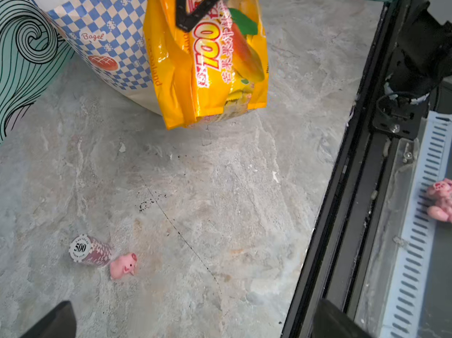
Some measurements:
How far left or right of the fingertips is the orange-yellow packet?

right 0.7 inches

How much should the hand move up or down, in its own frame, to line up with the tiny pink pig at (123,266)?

down 8.7 inches

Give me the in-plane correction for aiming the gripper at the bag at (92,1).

left 5.2 inches, up 5.1 inches

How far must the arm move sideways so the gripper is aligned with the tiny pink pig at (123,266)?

left 4.3 inches

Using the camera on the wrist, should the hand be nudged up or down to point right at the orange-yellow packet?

up

